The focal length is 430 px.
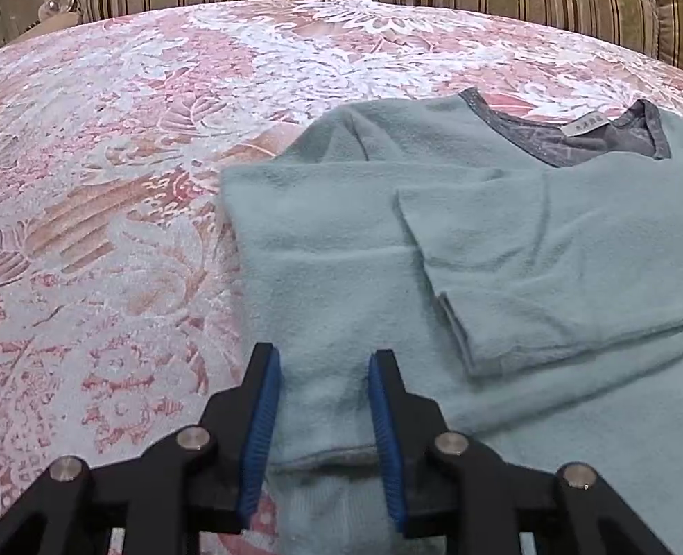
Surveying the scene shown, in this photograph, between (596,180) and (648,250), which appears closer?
(648,250)

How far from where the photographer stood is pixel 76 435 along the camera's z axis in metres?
0.117

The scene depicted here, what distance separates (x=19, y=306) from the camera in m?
0.147

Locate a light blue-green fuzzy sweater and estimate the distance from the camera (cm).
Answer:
(562, 254), 15.1 cm

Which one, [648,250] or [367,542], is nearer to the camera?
[367,542]

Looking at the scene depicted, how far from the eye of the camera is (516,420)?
0.387ft

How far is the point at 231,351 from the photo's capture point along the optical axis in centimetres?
13.9

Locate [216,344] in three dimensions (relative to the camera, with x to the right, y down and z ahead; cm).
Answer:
(-4.2, 2.3, 14.1)

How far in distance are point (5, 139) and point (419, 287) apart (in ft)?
0.999

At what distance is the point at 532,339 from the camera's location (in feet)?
0.421

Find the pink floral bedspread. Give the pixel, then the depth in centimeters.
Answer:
(77, 238), 17.0 centimeters

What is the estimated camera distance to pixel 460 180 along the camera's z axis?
0.582ft

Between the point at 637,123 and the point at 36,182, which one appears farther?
the point at 637,123

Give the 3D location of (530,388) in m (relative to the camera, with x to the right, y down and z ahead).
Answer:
(0.059, 0.035, 0.122)

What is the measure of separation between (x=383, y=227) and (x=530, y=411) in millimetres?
85

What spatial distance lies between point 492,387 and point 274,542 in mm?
79

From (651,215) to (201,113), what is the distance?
0.824 ft

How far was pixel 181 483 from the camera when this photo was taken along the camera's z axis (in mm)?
66

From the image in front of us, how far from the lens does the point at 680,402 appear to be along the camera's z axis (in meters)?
0.117
